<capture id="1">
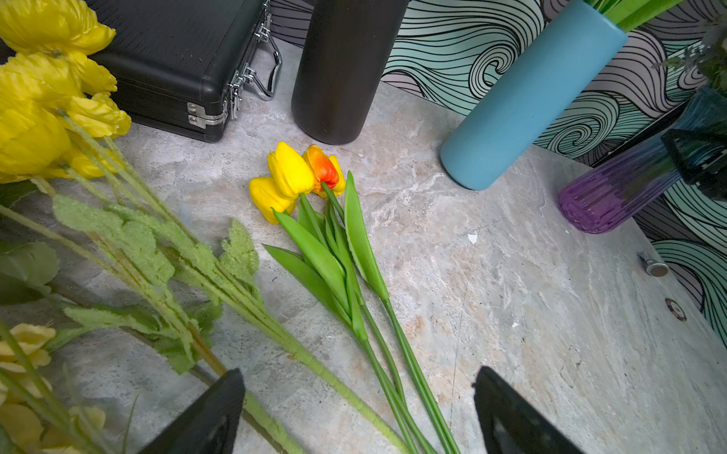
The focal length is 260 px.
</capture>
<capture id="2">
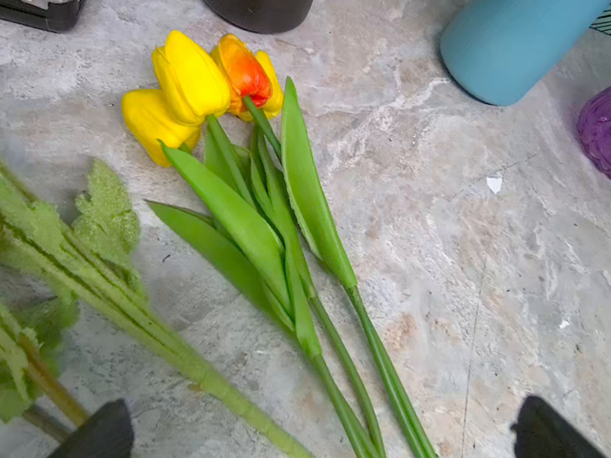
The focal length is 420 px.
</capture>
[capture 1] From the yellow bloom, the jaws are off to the right as seen in the photo.
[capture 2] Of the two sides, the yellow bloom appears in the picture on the left.
